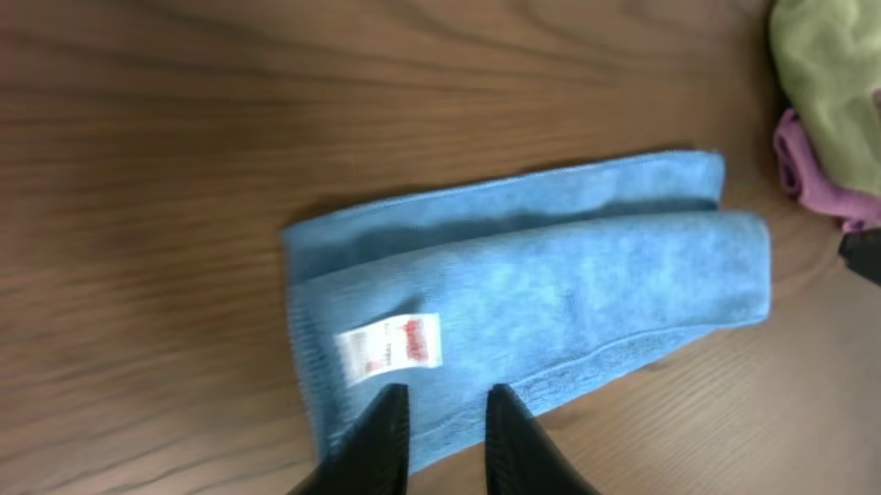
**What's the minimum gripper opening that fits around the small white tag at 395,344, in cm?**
About 2.1 centimetres, judging by the image.

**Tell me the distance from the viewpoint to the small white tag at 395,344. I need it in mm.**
Its depth is about 177 millimetres.

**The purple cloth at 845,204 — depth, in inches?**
15.1 inches.

